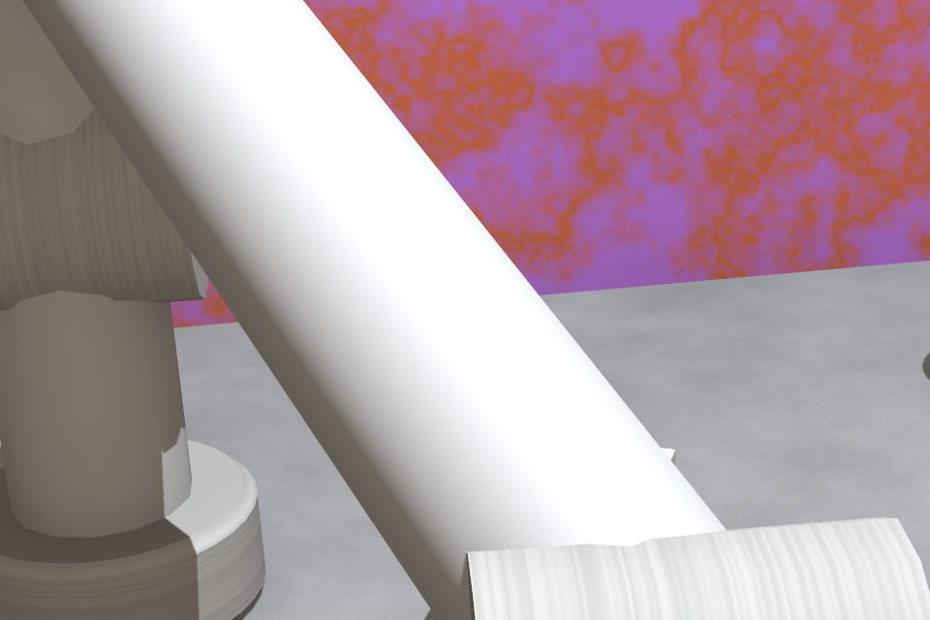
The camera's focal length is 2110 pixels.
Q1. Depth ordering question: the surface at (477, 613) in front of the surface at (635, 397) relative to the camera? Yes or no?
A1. Yes.

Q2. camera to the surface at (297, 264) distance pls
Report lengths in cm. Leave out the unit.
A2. 42.9

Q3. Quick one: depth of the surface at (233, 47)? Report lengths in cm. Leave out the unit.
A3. 46.1

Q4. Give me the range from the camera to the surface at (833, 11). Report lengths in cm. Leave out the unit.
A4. 84.4

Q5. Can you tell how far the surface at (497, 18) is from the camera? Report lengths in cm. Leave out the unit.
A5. 83.3

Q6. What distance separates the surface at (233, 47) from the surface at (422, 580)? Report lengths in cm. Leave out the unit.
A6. 13.0

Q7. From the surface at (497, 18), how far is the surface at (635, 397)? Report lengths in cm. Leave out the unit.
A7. 16.6

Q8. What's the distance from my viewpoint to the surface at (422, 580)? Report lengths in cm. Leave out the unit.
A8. 40.4

